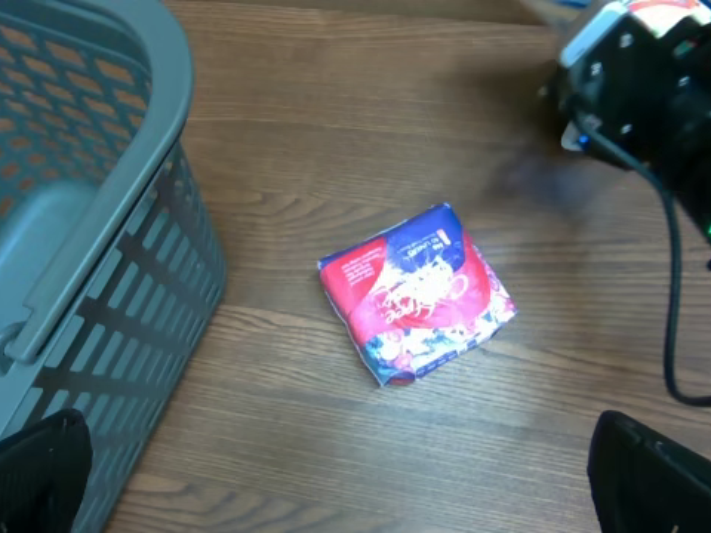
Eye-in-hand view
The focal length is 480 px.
In gripper coordinates, how is the grey basket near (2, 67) offset from the fingertips? I need it in cm.
=> Relative to the gripper's fingertips, the grey basket is positioned 22.8 centimetres left, 5.2 centimetres up and 28.6 centimetres forward.
